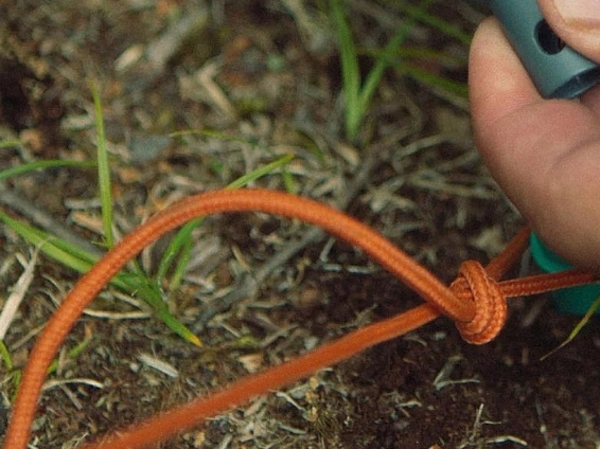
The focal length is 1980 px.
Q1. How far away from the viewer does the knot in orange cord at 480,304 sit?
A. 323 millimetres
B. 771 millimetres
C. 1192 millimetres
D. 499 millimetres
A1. A.

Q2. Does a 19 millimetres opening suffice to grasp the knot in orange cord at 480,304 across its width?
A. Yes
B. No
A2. A.

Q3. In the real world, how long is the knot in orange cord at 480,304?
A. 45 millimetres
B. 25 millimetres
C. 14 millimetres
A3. C.

